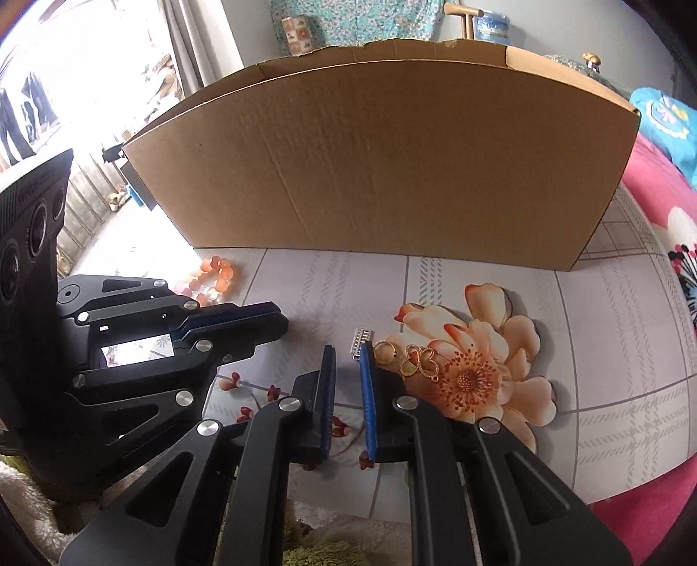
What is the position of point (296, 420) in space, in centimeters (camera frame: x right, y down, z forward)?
(-1.5, 4.1, 7.4)

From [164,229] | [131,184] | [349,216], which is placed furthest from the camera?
[131,184]

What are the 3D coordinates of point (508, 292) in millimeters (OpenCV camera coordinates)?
(93, 2, 133)

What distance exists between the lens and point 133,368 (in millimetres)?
78

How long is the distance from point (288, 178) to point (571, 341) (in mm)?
176

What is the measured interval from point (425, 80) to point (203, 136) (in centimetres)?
10.7

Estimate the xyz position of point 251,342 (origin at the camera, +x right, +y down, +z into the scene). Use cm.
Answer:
(-4.6, 2.6, 12.4)

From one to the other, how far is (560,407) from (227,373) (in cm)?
18.1

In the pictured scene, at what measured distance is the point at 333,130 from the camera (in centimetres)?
9.7

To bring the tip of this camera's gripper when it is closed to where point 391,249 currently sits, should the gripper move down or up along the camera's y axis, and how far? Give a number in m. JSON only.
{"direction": "up", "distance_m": 0.060}

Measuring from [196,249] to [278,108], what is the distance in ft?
0.532

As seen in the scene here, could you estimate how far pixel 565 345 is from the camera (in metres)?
0.107

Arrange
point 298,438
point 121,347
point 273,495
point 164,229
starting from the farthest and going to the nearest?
point 164,229, point 121,347, point 298,438, point 273,495

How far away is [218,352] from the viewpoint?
11.1 cm

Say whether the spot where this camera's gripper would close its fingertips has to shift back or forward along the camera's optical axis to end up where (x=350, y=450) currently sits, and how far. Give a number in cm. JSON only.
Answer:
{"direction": "back", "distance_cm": 2.4}

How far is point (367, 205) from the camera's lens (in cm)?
13.1

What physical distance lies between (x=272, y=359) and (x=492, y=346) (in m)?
0.116

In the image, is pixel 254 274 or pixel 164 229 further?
pixel 164 229

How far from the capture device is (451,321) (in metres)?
0.131

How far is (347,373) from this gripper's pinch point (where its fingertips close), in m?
0.006

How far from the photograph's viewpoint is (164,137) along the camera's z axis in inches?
4.26

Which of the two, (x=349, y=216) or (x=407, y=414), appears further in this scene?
(x=349, y=216)

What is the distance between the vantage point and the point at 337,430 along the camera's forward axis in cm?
11.1

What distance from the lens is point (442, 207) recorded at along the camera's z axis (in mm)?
120

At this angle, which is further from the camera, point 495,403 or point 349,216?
point 349,216

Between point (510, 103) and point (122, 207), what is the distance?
250.9 cm

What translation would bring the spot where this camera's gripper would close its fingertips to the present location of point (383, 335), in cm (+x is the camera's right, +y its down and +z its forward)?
(1.8, -1.2, 0.6)
